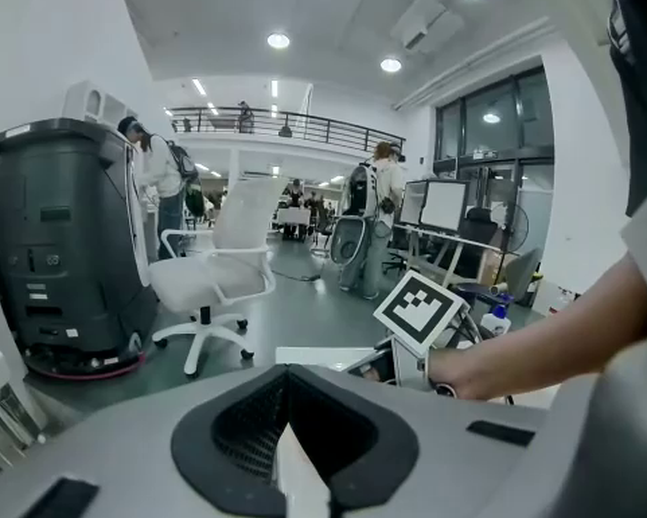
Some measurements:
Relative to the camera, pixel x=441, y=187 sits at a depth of 1.6 metres.
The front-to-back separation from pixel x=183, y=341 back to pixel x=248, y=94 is 4.0 metres.
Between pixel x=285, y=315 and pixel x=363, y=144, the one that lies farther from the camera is pixel x=363, y=144.
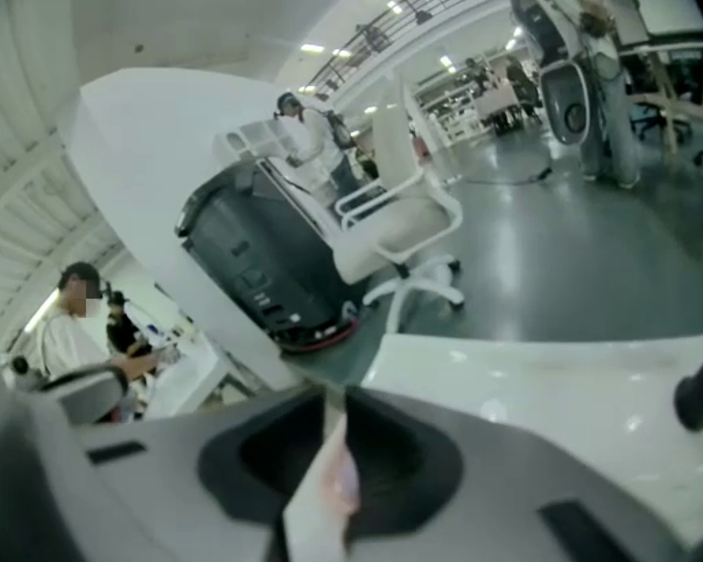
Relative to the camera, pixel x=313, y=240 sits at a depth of 1.0 metres.
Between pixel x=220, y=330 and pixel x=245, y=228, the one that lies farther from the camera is pixel x=220, y=330.
